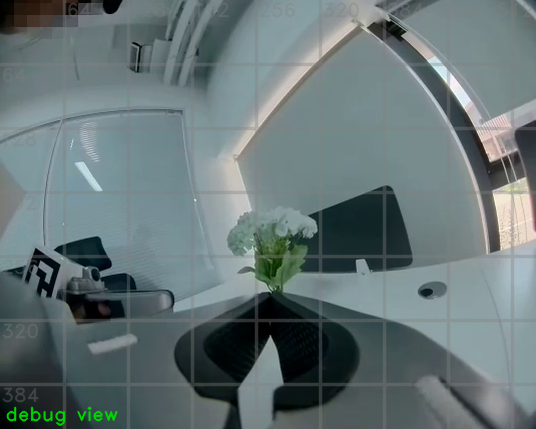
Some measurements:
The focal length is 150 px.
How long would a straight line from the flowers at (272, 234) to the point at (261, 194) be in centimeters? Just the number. 87.0
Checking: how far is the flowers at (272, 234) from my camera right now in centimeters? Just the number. 22.7
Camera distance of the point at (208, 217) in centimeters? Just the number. 107.9
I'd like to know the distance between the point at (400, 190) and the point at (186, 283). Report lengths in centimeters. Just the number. 124.2
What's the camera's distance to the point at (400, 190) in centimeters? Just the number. 42.1
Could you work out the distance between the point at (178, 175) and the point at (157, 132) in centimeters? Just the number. 46.7
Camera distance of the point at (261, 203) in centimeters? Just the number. 109.5
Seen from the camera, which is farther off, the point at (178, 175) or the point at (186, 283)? point at (178, 175)
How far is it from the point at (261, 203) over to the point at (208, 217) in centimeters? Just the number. 39.8
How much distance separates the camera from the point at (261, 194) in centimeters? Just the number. 107.6
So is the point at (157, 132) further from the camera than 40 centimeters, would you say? Yes.
